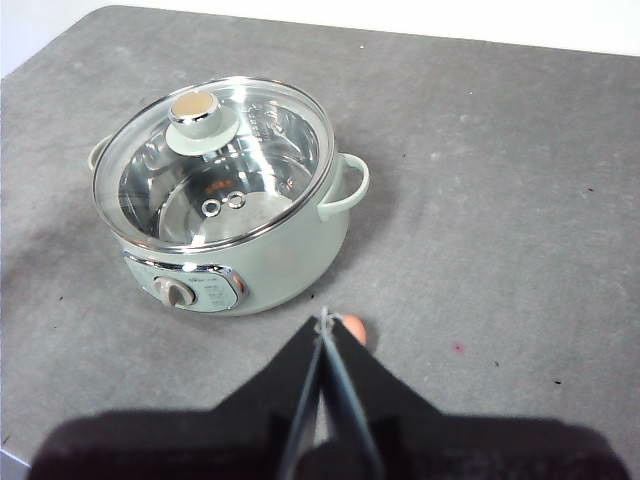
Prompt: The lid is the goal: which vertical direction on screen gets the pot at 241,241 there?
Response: up

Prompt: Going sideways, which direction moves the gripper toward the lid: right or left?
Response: left

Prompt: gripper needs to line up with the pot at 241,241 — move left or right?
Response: left

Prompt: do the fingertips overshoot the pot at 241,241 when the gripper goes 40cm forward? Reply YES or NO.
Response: YES.

